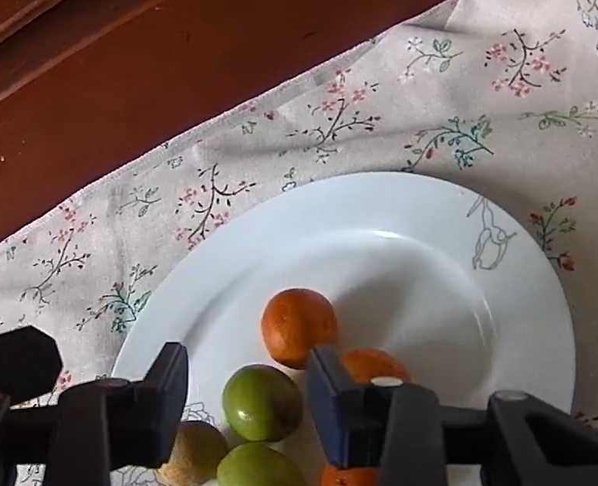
[INFO] depth reading for the surface at (133, 355): 11 in.
[INFO] the surface at (303, 124) vs the surface at (327, 266) nearer: The surface at (327, 266).
[INFO] the surface at (327, 266) → the surface at (361, 121) length: 4 in.
[INFO] distance camera to the surface at (550, 329): 8 in.
[INFO] sensor-to-surface at (361, 121) distance: 13 in.
[INFO] the surface at (552, 180) camera distance: 10 in.
